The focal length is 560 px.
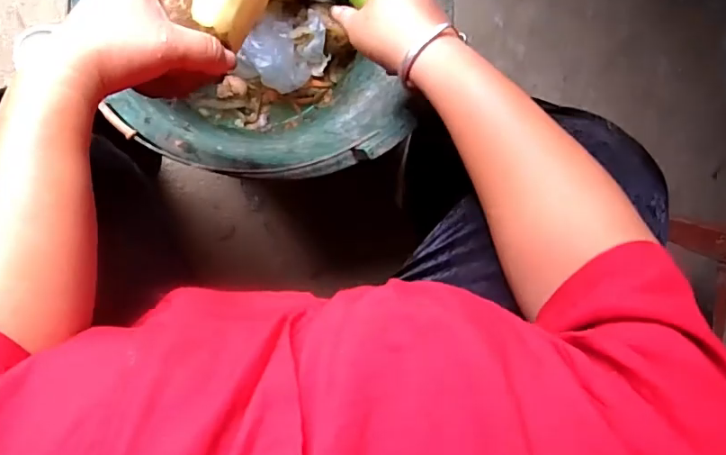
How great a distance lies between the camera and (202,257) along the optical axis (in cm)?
76.7

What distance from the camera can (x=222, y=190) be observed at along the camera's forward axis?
0.76 meters

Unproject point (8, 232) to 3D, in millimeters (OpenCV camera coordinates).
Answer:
(-165, 0, 223)

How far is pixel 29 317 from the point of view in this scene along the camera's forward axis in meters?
0.22

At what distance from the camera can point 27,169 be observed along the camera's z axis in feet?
0.77

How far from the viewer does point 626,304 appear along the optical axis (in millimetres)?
275

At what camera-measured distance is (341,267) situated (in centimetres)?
84.3

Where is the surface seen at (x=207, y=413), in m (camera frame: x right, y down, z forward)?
(-0.053, 0.066, 0.183)

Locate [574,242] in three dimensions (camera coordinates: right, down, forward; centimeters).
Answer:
(12.4, 0.7, 30.5)

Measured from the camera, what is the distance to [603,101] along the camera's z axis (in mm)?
894

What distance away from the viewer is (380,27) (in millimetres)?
378

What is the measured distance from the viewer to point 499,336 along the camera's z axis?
23.5cm
